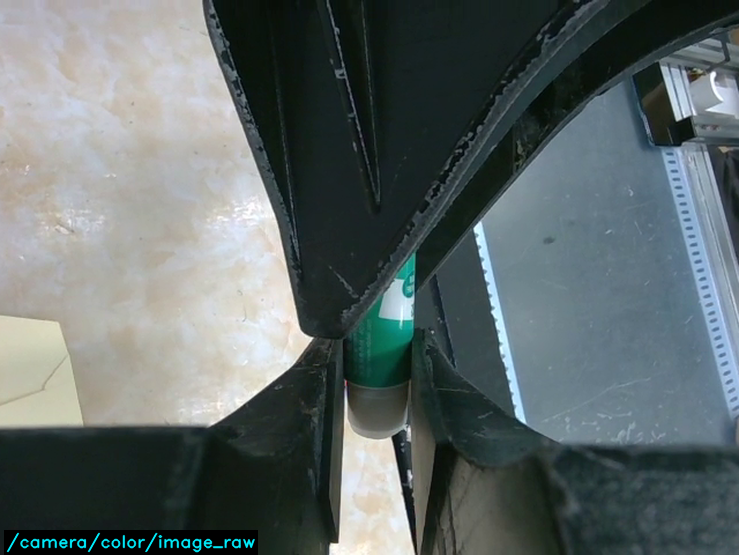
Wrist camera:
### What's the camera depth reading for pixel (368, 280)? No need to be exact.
10 centimeters

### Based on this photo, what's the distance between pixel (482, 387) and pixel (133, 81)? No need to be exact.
34 centimeters

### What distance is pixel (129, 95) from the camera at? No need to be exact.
32 centimeters

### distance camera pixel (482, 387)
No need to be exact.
42 centimeters

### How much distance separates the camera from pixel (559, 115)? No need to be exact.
13 centimeters

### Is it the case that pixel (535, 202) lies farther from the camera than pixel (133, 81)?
yep

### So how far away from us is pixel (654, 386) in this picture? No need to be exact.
54 centimeters

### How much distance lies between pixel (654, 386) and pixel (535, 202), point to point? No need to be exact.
25 centimeters

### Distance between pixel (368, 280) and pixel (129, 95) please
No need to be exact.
29 centimeters

